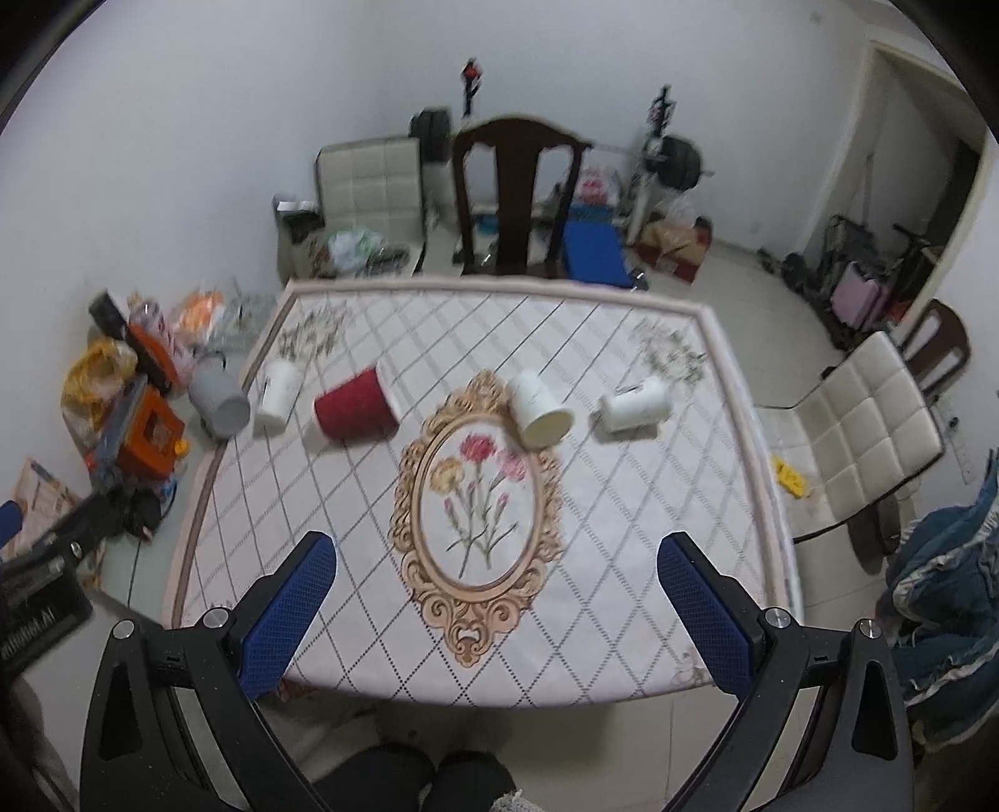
Suppose the robot wants the white cup near column 276, row 393 dead centre in its view. Should it rotate the camera right or left?
left

With the photo rotated by two full turns, is the white mug to the left or right of the red ribbed cup near column 355, row 405?
right

If the red ribbed cup near column 355, row 405 were in the middle of the frame, which direction, right or left, would the camera turn to put the white mug there instead?
right

If a bug swapped left and right in a detector, which object would it wrongly call the right one, the white cup near column 276, row 393 or the cream cup near column 537, row 408?
the white cup

